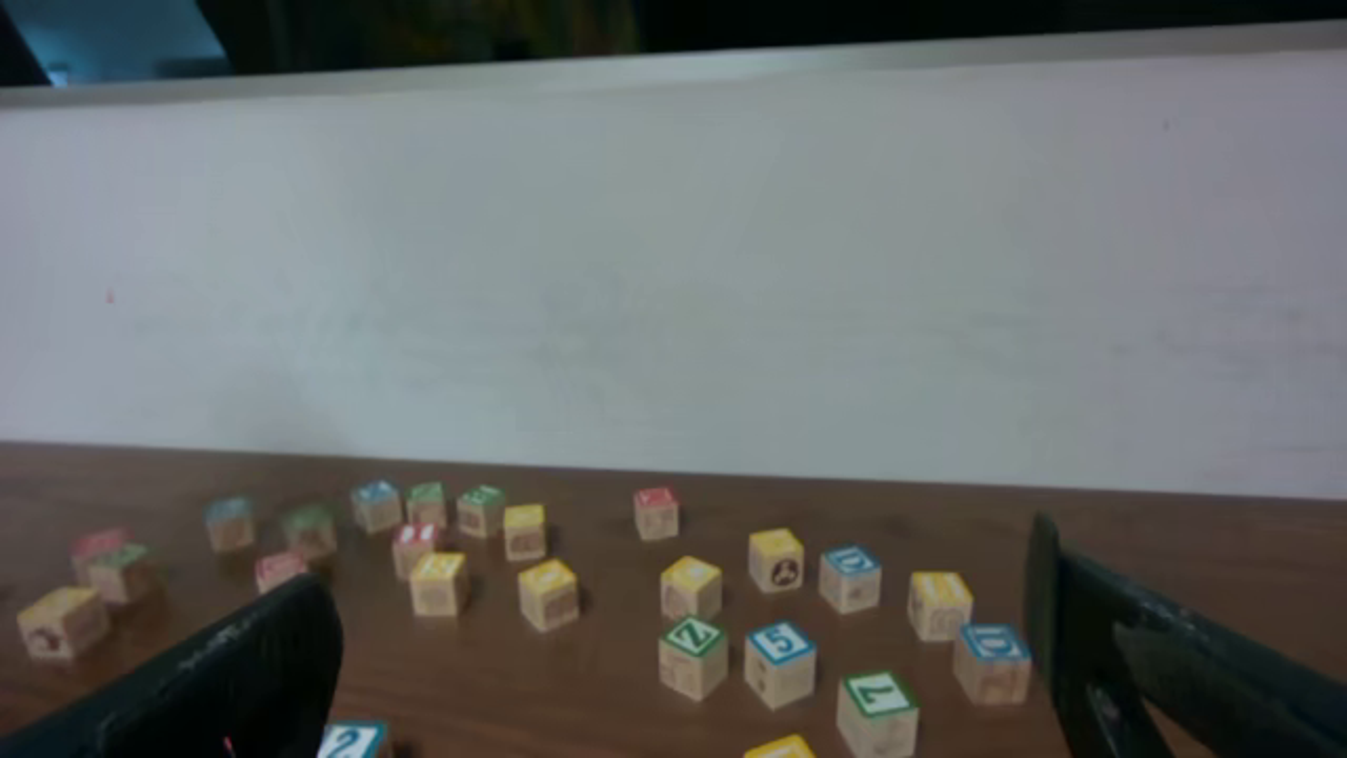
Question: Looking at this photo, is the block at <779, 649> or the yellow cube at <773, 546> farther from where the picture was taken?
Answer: the yellow cube

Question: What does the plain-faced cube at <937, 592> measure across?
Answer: 0.038 m

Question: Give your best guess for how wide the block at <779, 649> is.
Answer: 0.039 m

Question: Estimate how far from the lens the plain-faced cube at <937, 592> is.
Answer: 0.431 m

